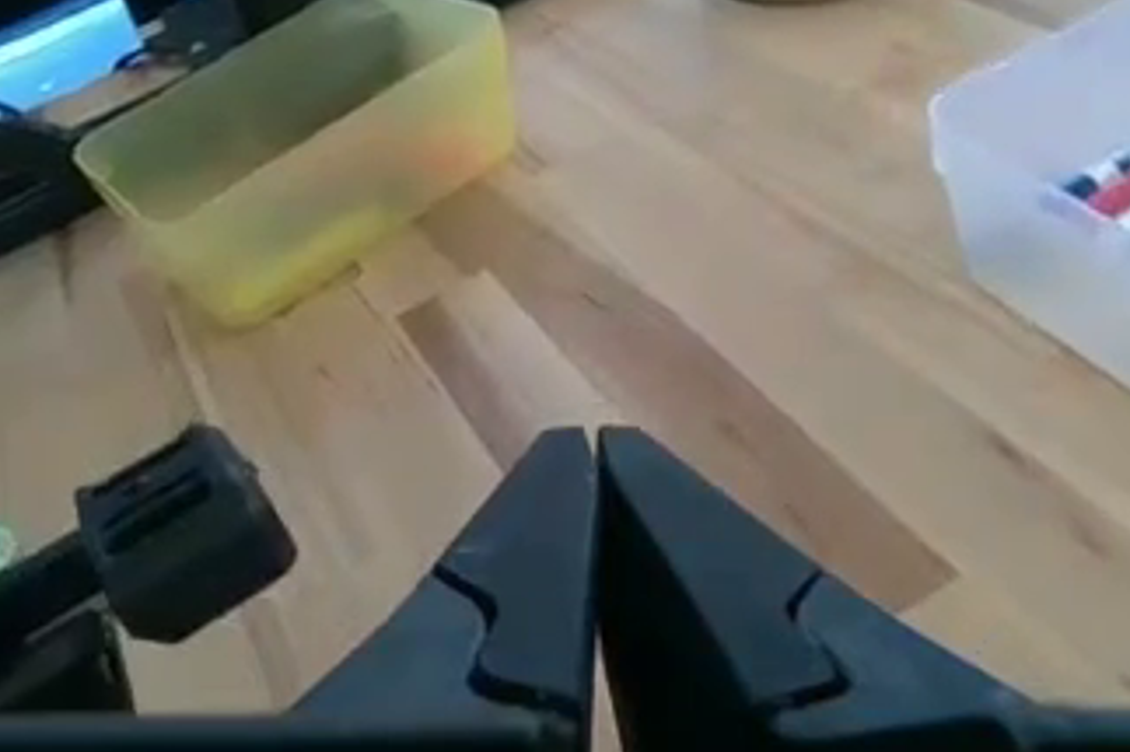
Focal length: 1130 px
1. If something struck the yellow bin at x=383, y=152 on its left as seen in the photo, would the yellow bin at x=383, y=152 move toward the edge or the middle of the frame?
the middle
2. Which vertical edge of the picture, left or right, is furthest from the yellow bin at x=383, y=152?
right
